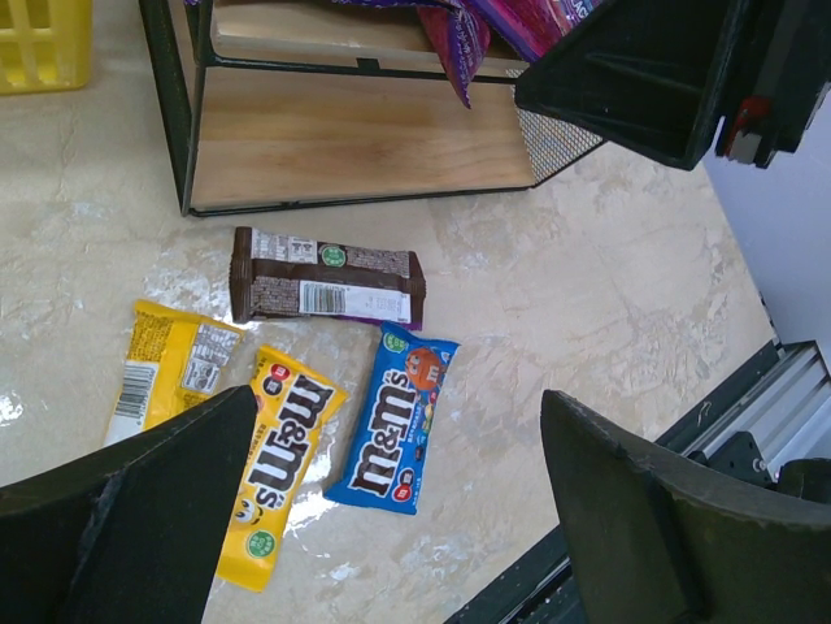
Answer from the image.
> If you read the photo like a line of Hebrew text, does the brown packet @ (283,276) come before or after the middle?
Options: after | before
after
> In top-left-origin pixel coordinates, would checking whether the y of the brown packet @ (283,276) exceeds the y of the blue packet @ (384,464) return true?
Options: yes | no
no
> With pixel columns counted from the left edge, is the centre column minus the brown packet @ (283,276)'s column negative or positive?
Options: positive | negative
positive
